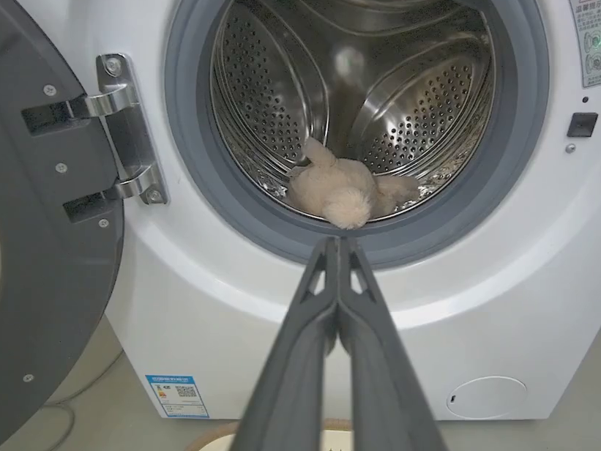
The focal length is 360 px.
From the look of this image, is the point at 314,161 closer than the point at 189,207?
No

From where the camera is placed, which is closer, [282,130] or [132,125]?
[132,125]

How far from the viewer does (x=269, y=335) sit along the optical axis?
0.45m

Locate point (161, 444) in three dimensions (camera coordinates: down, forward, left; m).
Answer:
(0.343, 0.579, 0.217)

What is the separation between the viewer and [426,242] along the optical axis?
1.230ft

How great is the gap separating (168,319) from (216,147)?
21.7cm

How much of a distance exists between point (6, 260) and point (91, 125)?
0.12m

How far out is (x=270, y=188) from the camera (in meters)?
0.50

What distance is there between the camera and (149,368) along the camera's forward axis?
1.685ft

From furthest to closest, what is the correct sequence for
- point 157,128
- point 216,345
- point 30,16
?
point 216,345 → point 157,128 → point 30,16

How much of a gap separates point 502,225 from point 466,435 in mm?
372

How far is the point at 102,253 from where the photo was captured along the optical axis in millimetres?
339

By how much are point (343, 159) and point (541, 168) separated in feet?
0.88

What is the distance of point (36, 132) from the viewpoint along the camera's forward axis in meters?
0.28

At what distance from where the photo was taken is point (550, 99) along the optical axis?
288 millimetres

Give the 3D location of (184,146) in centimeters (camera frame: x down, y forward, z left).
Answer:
(-7.4, 35.4, 10.9)

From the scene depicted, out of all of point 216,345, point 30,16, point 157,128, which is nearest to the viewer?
point 30,16

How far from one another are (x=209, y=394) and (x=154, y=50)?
1.479ft

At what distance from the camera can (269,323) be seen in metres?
0.44

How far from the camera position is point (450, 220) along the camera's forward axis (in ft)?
1.19

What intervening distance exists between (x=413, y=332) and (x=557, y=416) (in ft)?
1.17

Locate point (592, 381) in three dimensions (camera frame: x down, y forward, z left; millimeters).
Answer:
(281, 570, -519)
